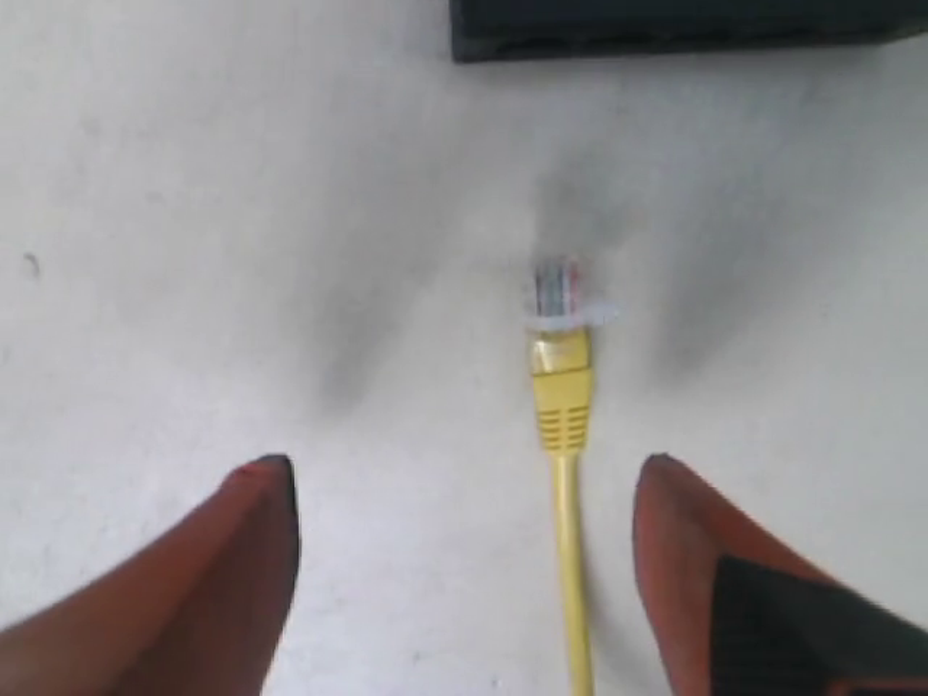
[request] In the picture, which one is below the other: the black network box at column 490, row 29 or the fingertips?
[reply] the fingertips
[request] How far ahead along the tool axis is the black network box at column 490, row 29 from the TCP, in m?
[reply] about 0.013 m
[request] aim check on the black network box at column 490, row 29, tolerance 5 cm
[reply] no
